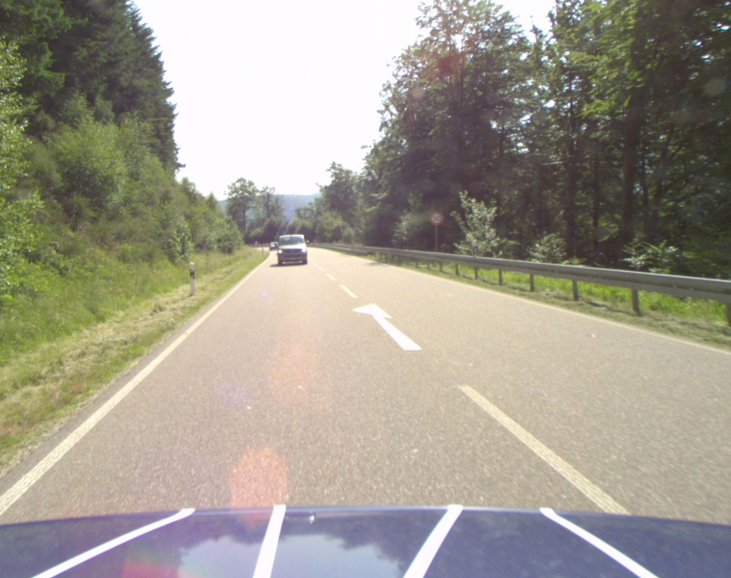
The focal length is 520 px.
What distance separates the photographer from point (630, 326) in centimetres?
958

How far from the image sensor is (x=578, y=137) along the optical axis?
45.7 meters

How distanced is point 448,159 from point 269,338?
150 feet

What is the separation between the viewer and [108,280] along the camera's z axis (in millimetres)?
15866

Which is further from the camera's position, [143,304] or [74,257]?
[74,257]

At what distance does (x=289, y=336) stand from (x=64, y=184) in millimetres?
16584

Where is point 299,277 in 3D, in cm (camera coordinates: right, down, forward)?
(-300, -50, 2205)

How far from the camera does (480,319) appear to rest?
1066 centimetres

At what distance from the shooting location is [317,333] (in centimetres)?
930

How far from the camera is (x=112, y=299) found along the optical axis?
13.2 metres

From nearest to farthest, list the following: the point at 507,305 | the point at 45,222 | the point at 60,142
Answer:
the point at 507,305, the point at 45,222, the point at 60,142

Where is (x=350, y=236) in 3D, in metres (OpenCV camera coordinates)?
(-2.68, -7.29, 71.58)

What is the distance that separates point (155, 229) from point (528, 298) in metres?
21.0

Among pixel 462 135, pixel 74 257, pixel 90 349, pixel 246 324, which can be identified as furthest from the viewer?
pixel 462 135

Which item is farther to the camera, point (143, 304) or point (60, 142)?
point (60, 142)

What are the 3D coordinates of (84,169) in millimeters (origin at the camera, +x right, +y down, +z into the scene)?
(-12548, -5272, 21025)

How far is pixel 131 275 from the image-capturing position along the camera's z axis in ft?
54.9

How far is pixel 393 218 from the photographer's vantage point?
157ft

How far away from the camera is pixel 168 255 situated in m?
24.8

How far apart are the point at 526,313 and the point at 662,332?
8.48 ft

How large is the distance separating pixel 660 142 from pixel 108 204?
35901 millimetres

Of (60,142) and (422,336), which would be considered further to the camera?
(60,142)

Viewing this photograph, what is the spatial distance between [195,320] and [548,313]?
7.41m
